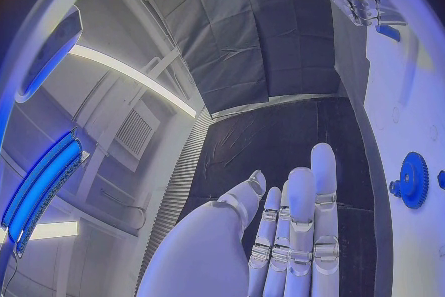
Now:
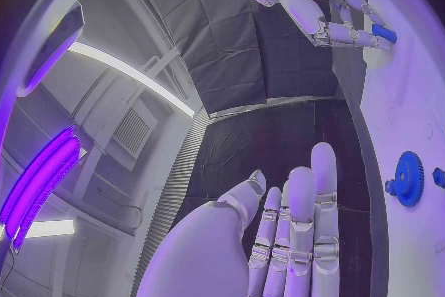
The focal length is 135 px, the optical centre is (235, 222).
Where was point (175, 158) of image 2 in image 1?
[178, 158]
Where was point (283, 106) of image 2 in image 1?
[285, 105]
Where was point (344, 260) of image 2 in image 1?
[348, 260]
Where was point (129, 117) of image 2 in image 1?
[131, 118]
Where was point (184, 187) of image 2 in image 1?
[187, 187]
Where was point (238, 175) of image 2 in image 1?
[240, 175]
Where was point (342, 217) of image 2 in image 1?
[345, 216]
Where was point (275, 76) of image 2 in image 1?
[277, 75]
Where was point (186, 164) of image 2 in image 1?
[189, 164]
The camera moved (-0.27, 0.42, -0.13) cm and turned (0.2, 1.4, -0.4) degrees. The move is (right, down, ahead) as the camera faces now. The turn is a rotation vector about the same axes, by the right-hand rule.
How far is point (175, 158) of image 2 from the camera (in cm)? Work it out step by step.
Match in image 1: (178, 158)
Lens distortion: too large to triangulate
Depth ≈ 149.3 cm
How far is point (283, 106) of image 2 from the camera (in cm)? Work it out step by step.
Match in image 1: (285, 105)
Lens distortion: too large to triangulate
Depth ≈ 100.9 cm
